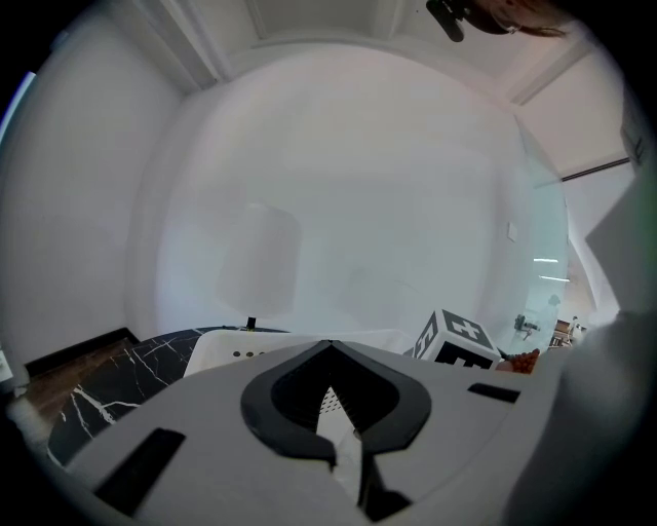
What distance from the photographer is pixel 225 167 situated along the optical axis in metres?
0.568

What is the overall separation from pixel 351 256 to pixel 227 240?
512mm

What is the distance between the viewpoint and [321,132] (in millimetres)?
543

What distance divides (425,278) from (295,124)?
2.829 feet

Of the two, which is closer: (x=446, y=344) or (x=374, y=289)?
(x=446, y=344)

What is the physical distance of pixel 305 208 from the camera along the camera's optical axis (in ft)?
1.834

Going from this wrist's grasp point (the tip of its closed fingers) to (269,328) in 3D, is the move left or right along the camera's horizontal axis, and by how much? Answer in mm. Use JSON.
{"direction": "left", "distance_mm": 248}

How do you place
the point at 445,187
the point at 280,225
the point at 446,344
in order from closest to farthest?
the point at 446,344 < the point at 280,225 < the point at 445,187

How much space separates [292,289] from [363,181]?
495 mm

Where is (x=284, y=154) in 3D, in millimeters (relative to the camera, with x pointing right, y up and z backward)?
(-180, 450, -553)

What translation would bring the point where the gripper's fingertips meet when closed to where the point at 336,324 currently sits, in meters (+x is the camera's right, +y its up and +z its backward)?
(0.022, -0.182, -0.465)

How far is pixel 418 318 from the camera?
1.862ft

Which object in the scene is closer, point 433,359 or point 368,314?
point 433,359

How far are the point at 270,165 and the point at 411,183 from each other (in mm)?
577

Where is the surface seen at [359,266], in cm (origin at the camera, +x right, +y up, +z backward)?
(11.5, -1.3, -56.3)

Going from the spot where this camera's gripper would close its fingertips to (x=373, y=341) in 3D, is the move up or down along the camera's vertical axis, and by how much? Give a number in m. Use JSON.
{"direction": "down", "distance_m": 0.108}

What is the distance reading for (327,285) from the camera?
0.569 m

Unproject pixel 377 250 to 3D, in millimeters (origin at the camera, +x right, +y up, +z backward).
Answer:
(181, 48, -558)

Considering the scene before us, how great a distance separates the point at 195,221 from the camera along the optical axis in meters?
0.585

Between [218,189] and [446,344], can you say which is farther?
[218,189]

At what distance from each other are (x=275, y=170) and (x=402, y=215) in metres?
0.536

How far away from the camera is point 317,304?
0.573m

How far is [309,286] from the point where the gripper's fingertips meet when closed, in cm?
46.9

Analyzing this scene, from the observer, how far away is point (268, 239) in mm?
240

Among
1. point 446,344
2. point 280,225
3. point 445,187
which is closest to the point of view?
point 446,344

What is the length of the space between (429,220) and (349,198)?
333 mm

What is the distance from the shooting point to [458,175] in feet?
1.732
